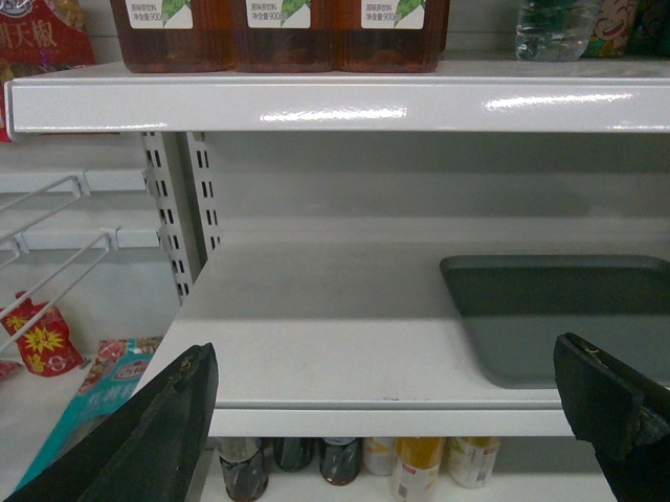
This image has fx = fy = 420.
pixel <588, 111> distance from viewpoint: 10 inches
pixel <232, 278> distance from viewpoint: 24 inches
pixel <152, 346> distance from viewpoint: 30 inches
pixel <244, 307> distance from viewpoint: 21 inches
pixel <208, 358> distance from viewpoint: 4 inches
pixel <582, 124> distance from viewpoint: 10 inches
